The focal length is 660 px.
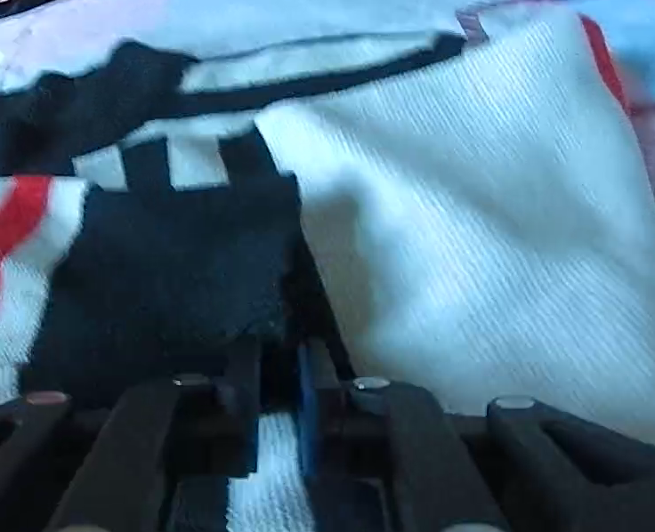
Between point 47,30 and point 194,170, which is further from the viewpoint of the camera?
point 47,30

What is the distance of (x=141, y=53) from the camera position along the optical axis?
0.302 meters

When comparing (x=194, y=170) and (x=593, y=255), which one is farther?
(x=194, y=170)

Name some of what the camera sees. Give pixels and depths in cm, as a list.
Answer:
- striped sweater (440, 199): 19.7 cm

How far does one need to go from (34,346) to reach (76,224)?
2.08 inches

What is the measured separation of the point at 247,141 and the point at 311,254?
0.066 meters

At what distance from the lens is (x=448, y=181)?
0.204 m

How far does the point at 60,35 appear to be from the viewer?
13.99 inches

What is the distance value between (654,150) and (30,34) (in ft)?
1.156

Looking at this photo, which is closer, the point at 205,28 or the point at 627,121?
the point at 627,121

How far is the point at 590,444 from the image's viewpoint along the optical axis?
8.1cm

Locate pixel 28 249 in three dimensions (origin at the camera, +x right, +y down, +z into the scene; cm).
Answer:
(-9.6, -0.4, 20.1)

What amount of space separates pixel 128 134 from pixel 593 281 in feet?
0.612

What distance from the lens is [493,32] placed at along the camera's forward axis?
0.940 ft

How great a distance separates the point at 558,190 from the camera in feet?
0.653

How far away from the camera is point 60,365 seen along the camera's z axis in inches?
6.57

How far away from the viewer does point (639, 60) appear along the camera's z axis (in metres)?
0.251

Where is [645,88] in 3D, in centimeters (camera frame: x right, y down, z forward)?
(12.9, -6.8, 23.9)
